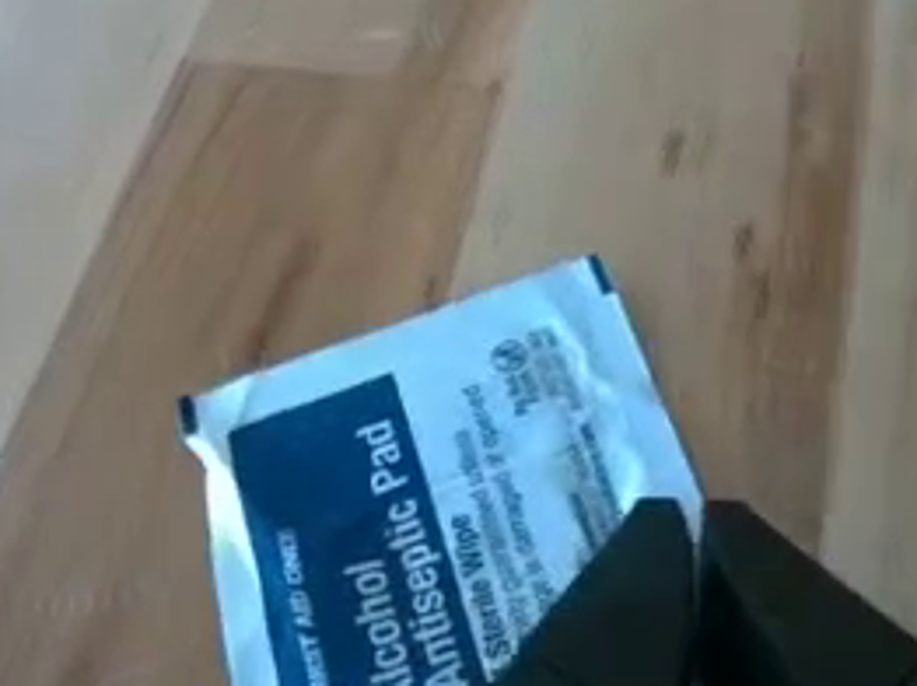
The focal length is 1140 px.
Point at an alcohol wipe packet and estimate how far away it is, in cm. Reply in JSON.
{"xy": [435, 460], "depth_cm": 11.1}
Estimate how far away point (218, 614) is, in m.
0.106
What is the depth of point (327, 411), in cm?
11.5
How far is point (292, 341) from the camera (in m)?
0.119
